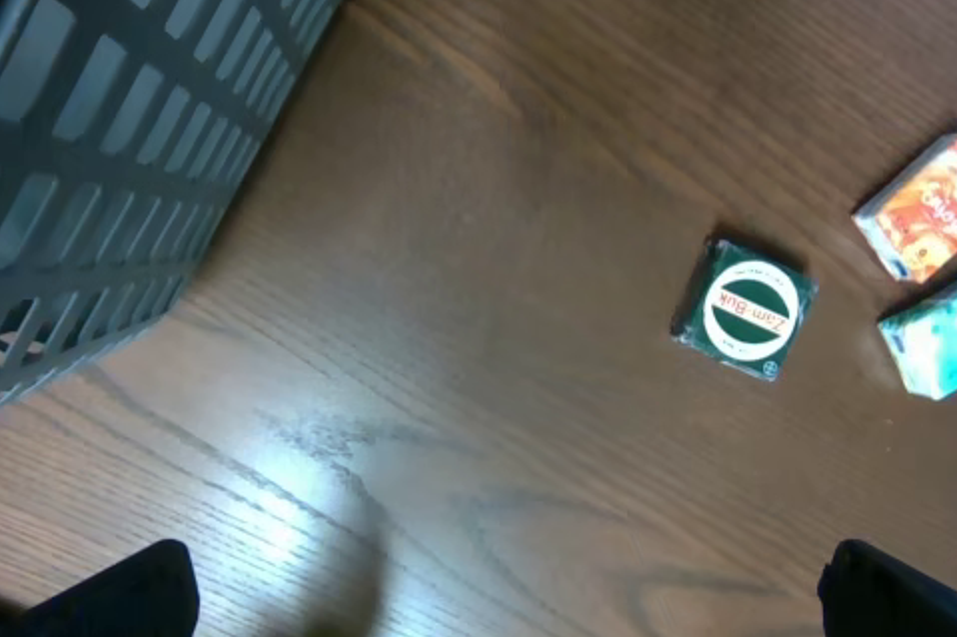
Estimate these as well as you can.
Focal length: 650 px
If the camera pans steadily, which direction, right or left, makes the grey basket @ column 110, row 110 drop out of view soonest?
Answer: right
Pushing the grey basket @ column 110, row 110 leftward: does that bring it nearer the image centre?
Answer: no
